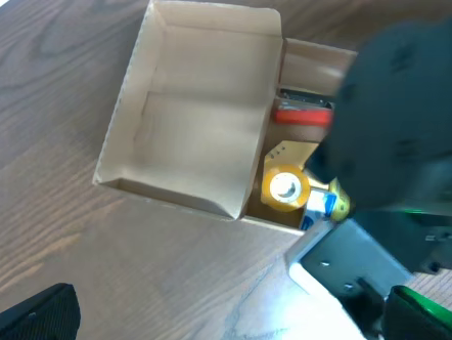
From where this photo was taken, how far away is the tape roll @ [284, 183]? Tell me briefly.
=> 0.395 m.
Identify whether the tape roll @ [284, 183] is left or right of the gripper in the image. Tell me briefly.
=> Right.
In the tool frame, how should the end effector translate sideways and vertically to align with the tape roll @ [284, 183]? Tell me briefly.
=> Go 0.068 m right and 0.101 m down.
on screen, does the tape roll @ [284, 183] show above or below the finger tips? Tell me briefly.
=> In the 2D image, the tape roll @ [284, 183] is above the finger tips.
